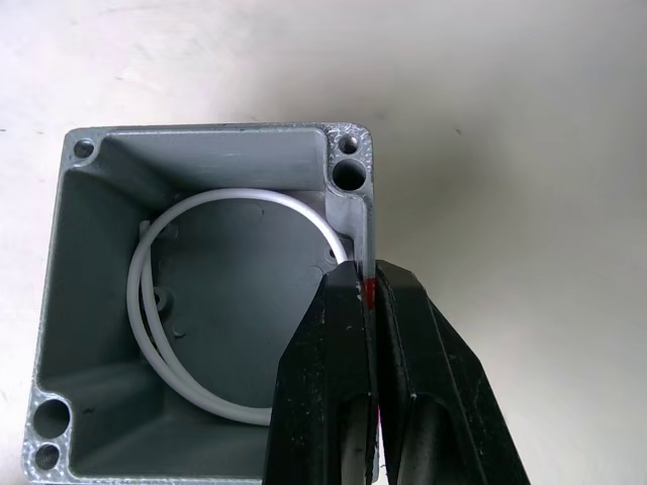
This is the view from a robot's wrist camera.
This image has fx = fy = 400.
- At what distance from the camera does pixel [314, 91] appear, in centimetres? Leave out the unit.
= 14.7
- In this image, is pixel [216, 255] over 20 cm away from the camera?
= No
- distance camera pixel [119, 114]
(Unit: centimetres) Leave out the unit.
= 14.8
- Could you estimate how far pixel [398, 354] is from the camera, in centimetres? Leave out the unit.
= 6.4
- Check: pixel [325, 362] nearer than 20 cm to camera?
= Yes
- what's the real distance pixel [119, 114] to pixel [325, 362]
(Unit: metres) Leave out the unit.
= 0.133
